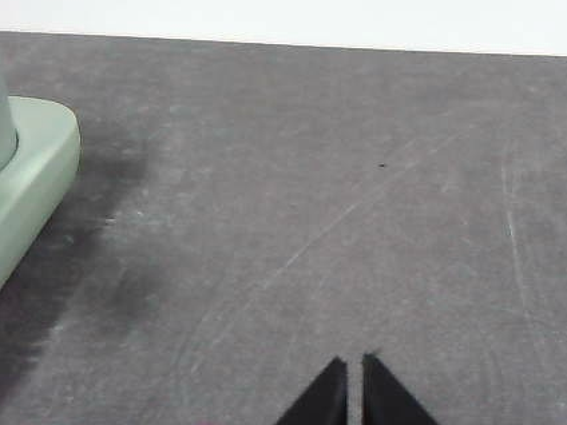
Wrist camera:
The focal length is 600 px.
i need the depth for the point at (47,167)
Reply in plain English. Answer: The point at (47,167) sits about 332 mm away.
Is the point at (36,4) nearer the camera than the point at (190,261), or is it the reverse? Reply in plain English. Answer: The point at (190,261), by the look of it.
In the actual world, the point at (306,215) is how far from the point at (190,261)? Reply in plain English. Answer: It's about 83 mm.
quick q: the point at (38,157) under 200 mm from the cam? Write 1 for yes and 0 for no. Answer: 0
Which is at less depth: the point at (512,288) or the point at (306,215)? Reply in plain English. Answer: The closer one is the point at (512,288).
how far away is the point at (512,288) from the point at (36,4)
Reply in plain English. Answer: I get 592 mm.
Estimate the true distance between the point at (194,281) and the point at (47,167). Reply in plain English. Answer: Around 95 mm.
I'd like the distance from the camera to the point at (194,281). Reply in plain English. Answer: Around 331 mm.
